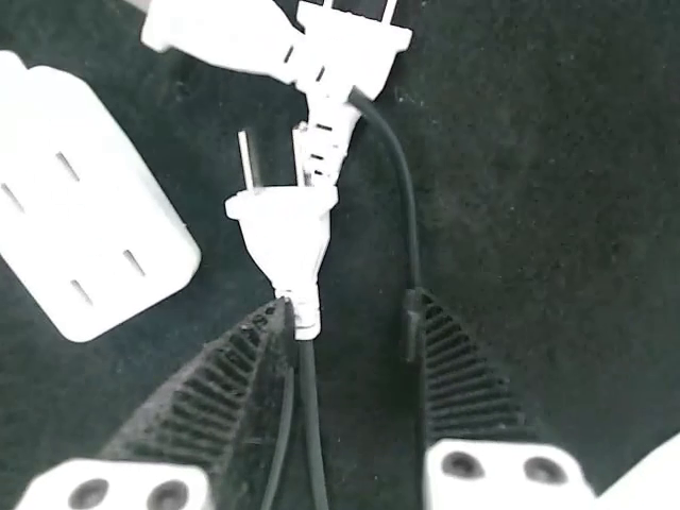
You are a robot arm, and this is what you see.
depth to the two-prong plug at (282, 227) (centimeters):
11.0
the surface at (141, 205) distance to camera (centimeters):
9.6
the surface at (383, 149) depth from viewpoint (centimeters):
12.2
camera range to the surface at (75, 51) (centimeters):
10.4
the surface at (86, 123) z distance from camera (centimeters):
9.2
